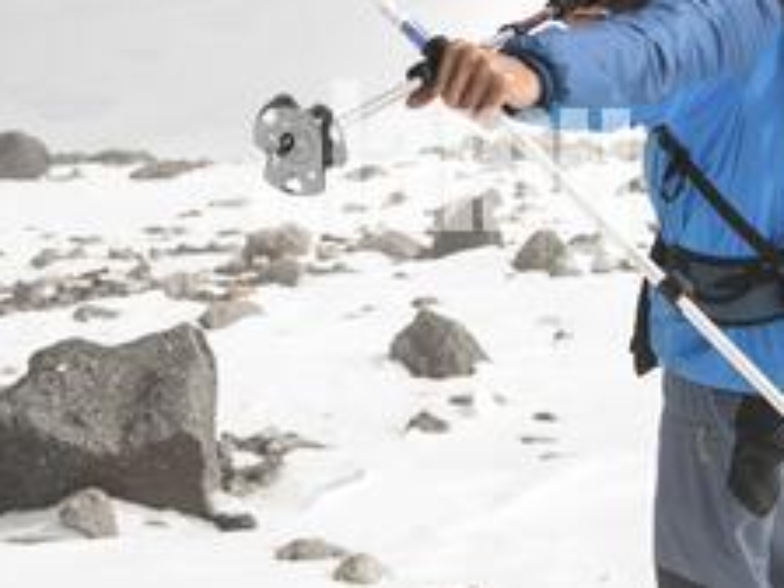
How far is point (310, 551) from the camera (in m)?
5.828
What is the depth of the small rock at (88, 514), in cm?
595.7
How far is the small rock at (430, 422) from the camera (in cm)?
814.8
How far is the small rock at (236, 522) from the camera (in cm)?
630.1
